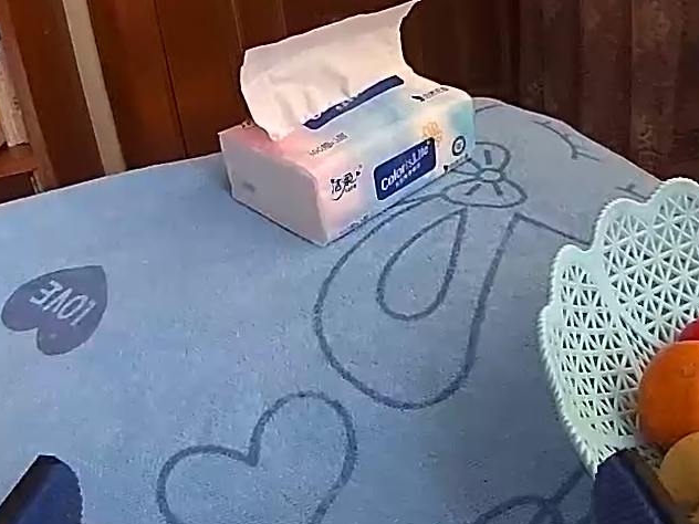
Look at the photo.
Measured from the camera, what are the coordinates of the tissue pack along x forward, y right, z up? Please use cm.

(36.0, 2.2, 7.4)

